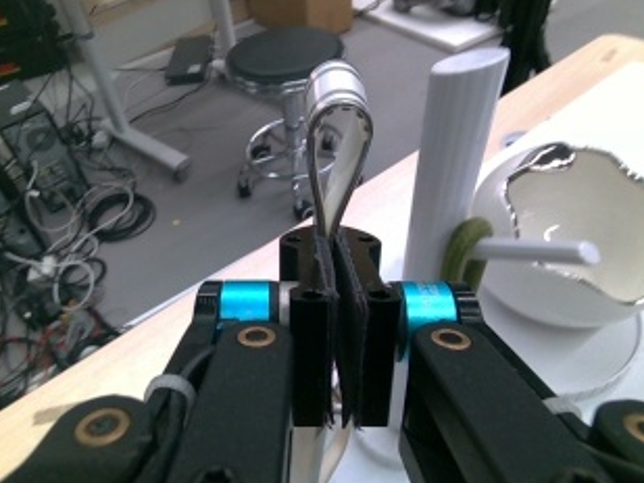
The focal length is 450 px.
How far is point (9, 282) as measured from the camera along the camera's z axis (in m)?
1.24

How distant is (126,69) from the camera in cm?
225.0

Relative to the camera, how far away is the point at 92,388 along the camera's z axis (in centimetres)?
36.6

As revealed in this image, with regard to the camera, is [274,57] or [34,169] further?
[34,169]

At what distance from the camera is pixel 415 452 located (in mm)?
77

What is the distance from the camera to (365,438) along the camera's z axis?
0.985 ft

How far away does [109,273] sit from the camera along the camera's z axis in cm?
128.8

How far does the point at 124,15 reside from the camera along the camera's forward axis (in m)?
2.20

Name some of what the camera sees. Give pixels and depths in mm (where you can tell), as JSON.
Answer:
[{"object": "thin white peg", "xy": [532, 250], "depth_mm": 148}, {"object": "metal spoon", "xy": [338, 128]}, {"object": "white ribbed post", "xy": [455, 159], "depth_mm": 146}, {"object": "white bowl", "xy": [590, 238]}]

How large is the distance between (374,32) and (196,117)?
106.0cm

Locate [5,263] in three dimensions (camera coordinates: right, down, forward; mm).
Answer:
(-933, 64, 1247)

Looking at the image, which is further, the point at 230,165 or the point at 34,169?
the point at 230,165

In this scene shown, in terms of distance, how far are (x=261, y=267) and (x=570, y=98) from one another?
0.48m

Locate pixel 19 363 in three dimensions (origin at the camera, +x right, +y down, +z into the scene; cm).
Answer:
(-77.5, 31.3, 108.9)

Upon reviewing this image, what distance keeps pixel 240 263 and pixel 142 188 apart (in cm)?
125.0

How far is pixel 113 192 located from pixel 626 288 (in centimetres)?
151.9

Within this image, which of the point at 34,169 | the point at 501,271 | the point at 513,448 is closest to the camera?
the point at 513,448

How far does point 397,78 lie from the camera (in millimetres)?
1975
